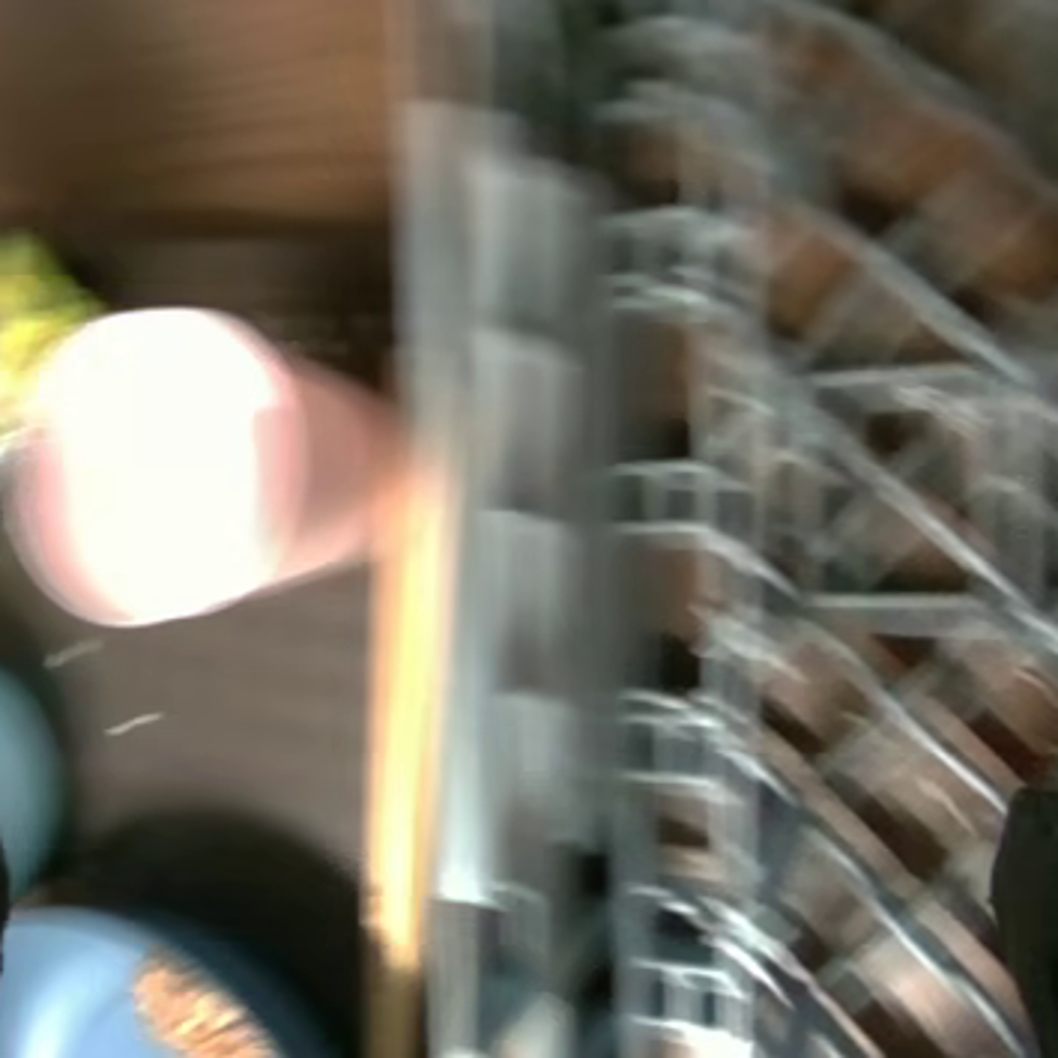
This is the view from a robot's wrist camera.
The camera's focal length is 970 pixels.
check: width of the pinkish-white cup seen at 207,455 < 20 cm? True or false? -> True
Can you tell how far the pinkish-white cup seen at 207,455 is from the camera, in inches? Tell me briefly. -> The pinkish-white cup seen at 207,455 is at a depth of 9.2 in.
